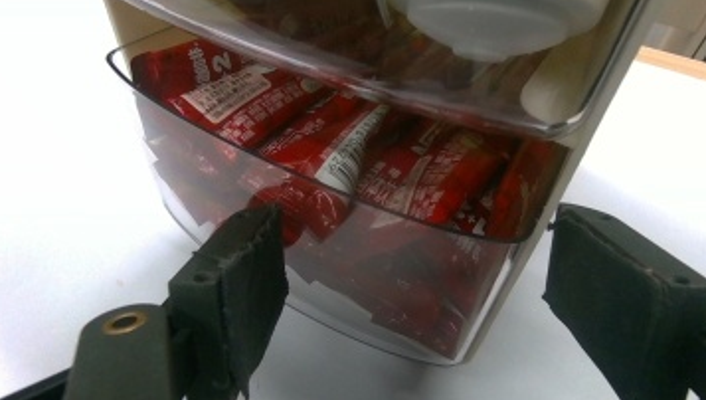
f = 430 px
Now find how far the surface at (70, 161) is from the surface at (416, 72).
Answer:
About 19.6 cm, straight-line.
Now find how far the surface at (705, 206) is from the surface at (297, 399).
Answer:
About 21.8 cm, straight-line.
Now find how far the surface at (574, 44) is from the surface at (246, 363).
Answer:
About 7.7 cm, straight-line.
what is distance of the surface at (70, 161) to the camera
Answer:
Looks like 20.8 cm.
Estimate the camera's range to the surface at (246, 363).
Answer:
Estimated at 7.5 cm.
